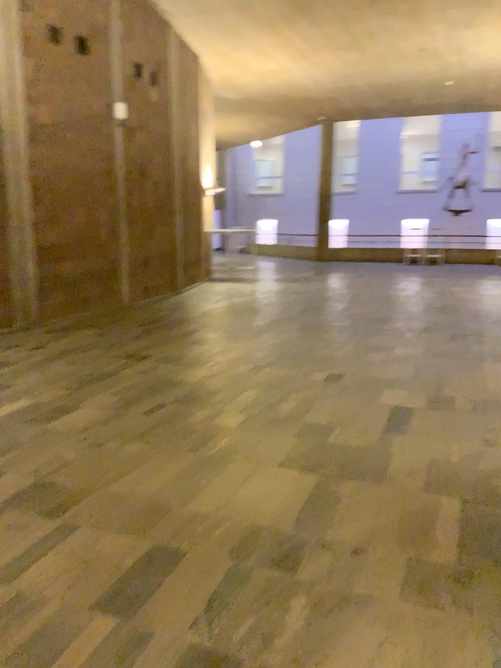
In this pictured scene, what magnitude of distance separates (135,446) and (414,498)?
163 cm

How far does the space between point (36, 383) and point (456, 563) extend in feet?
11.6

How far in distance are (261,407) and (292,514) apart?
151 centimetres

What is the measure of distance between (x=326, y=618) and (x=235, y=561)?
466 millimetres

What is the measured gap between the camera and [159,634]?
1.85 metres

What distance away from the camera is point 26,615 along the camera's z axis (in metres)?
1.94

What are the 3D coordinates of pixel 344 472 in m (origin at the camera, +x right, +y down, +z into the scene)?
(0.52, 0.80, 3.04)

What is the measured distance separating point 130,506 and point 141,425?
3.52ft

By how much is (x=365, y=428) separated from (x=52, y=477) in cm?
197

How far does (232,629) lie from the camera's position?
1876mm

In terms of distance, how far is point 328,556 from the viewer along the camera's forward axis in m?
2.28

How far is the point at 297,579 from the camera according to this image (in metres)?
2.13

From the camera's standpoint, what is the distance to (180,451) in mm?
3291

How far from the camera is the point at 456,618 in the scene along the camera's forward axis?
193cm

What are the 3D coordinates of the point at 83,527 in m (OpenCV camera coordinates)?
(-0.74, 0.89, 2.48)

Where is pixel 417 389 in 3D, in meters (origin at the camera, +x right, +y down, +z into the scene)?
(1.37, 0.51, 4.52)

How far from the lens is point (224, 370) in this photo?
195 inches

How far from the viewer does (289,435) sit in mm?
3547
